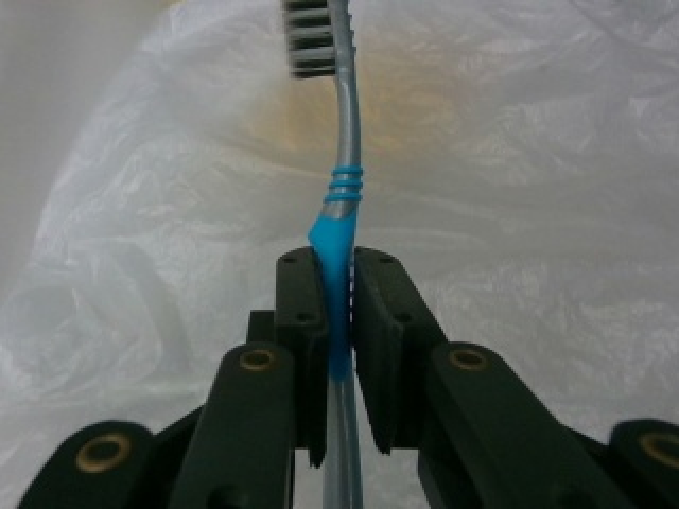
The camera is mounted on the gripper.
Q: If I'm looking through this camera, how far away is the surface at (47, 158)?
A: 218 mm
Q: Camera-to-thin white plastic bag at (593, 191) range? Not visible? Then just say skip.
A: 181 mm
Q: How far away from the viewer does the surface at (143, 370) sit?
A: 165 mm
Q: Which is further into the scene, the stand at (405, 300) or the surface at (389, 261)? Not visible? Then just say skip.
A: skip
